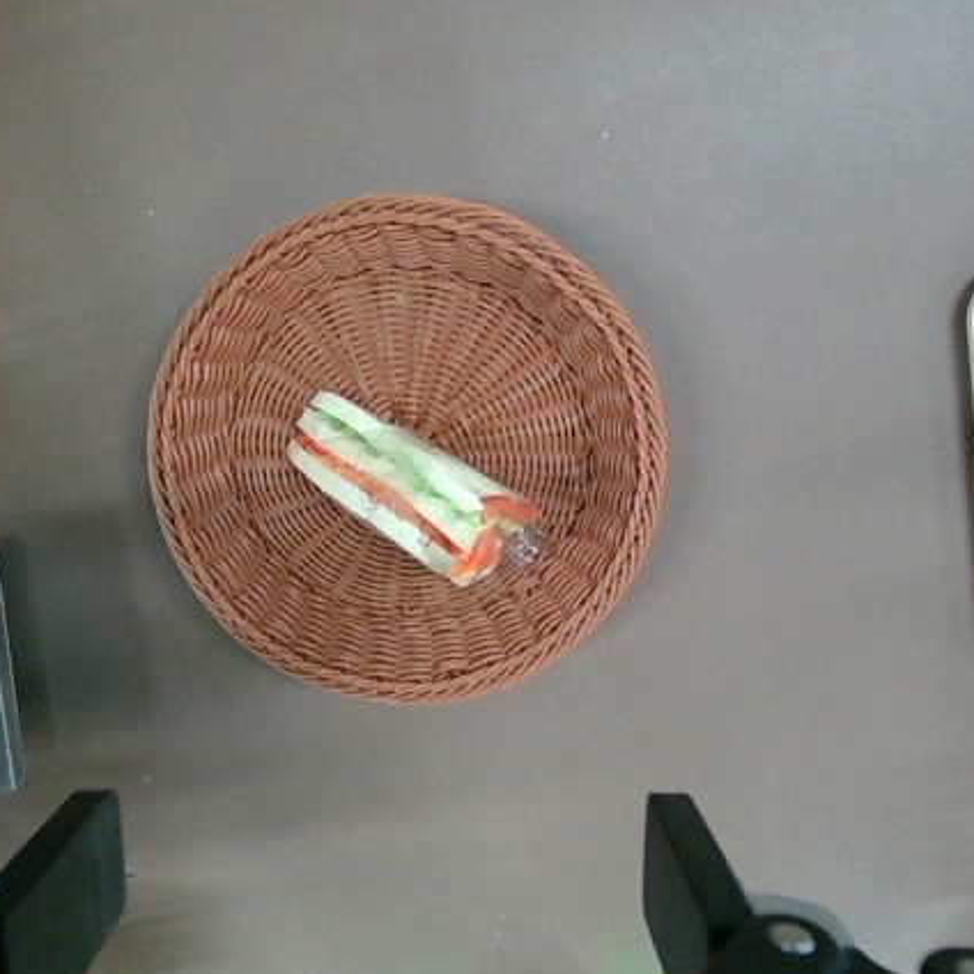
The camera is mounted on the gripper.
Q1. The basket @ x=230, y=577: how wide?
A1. 29.2 cm

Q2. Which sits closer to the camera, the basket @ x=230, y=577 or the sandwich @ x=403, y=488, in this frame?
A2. the sandwich

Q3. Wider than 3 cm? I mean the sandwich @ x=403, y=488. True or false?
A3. true

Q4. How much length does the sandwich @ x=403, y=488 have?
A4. 15.9 cm

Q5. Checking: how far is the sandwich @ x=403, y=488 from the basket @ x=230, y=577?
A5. 14.2 cm

